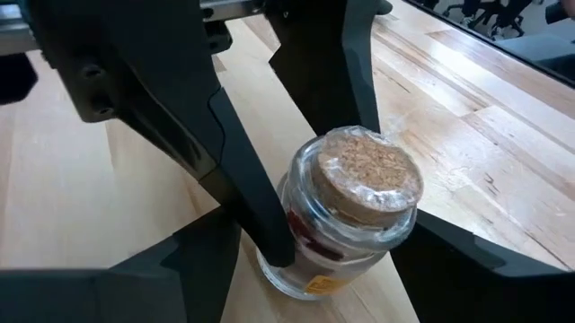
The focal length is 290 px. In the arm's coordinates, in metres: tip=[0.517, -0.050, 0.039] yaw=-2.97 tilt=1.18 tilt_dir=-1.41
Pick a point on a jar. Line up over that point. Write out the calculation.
Jar: pixel (350, 188)
Spot straight below the gripper: (316, 214)
Gap right in the image ≈ 0.005 m
Gap up in the image ≈ -0.017 m (measured parallel to the ground, though from here the point appears above the landing spot)
Image right, in the arm's axes = (cos(yaw), sin(yaw)) = (cos(-2.97), sin(-2.97)) = (-0.985, -0.171)
Image up, in the arm's axes = (-sin(yaw), cos(yaw)) = (0.171, -0.985)
Move = gap right × image right + gap up × image up = 0.005 × (-0.985, -0.171) + (-0.017) × (0.171, -0.985) = (-0.008, 0.016) m
Goal = tip + move = (0.517, -0.050) + (-0.008, 0.016) = (0.509, -0.034) m
Distance to move = √((-0.008)² + 0.016²) = 0.018 m
Lined up to begin with (within 0.02 m)? 0.018 < 0.02, so yes
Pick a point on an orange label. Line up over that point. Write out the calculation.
Orange label: pixel (324, 285)
Spot straight below the gripper: (316, 214)
Gap right in the image ≈ 0.002 m
Gap up in the image ≈ -0.024 m
Image right, in the arm's axes = (cos(yaw), sin(yaw)) = (cos(-2.97), sin(-2.97)) = (-0.985, -0.171)
Image up, in the arm's axes = (-sin(yaw), cos(yaw)) = (0.171, -0.985)
Move = gap right × image right + gap up × image up = 0.002 × (-0.985, -0.171) + (-0.024) × (0.171, -0.985) = (-0.006, 0.023) m
Goal = tip + move = (0.517, -0.050) + (-0.006, 0.023) = (0.511, -0.027) m
Distance to move = √((-0.006)² + 0.023²) = 0.024 m
Lined up to begin with (within 0.02 m)? 0.024 ≥ 0.02, so no
